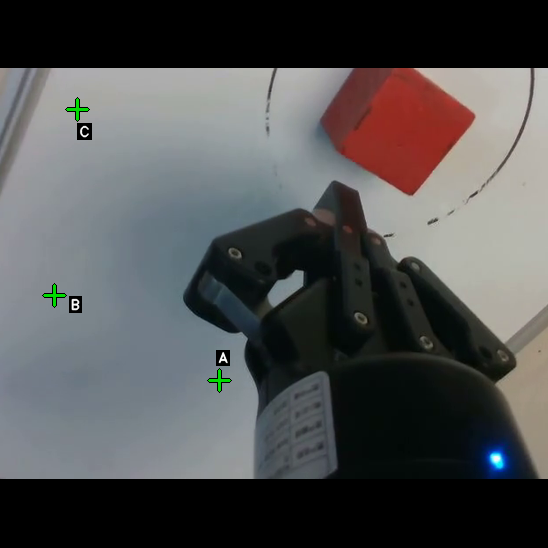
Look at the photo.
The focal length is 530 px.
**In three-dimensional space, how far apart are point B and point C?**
12.9 cm

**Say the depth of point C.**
29.0 cm

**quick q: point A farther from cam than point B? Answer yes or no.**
Yes

